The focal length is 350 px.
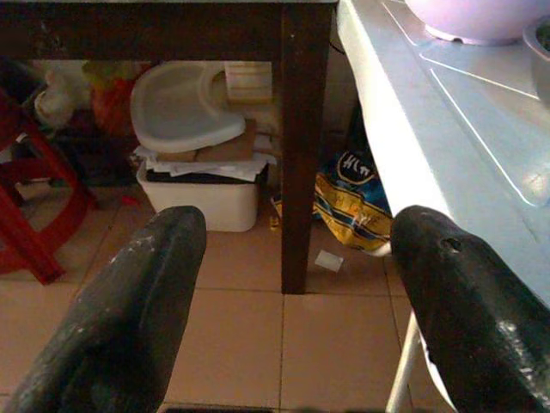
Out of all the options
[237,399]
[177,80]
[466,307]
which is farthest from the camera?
[177,80]

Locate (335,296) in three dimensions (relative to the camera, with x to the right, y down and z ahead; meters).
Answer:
(0.142, 0.230, 0.885)

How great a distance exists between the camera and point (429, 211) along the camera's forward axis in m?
0.094

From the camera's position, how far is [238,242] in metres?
0.996

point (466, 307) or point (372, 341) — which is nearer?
point (466, 307)

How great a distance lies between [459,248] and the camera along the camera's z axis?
74 mm

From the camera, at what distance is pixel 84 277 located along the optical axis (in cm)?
91.9

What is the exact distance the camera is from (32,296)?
2.889 feet

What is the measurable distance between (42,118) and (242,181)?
24.88 inches

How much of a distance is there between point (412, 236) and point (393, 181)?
0.107 m

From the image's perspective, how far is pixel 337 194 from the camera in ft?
2.863

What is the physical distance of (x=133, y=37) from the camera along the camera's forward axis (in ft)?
1.473

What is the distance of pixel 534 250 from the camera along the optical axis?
0.376 ft

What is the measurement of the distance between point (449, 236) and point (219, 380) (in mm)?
789

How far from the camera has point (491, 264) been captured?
0.068m

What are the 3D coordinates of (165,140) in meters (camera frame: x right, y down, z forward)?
(-0.286, -0.163, 0.876)

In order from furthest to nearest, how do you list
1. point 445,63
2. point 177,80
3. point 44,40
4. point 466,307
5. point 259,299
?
1. point 177,80
2. point 259,299
3. point 44,40
4. point 445,63
5. point 466,307

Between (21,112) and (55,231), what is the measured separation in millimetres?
296

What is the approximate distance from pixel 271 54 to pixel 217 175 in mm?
447

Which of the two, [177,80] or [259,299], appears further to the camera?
[177,80]

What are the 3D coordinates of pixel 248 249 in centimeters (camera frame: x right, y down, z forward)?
(-8.6, 12.4, 97.8)

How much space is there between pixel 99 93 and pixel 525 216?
111.1 cm
